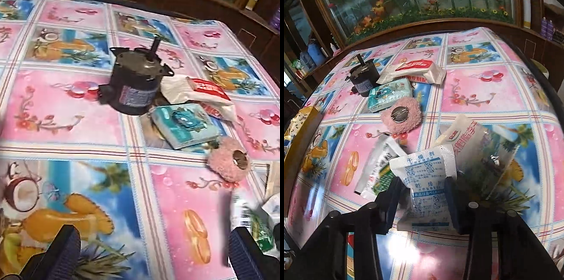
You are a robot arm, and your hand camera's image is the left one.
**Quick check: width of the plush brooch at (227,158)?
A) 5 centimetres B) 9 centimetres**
A)

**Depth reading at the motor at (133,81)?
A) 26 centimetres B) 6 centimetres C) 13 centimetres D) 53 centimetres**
A)

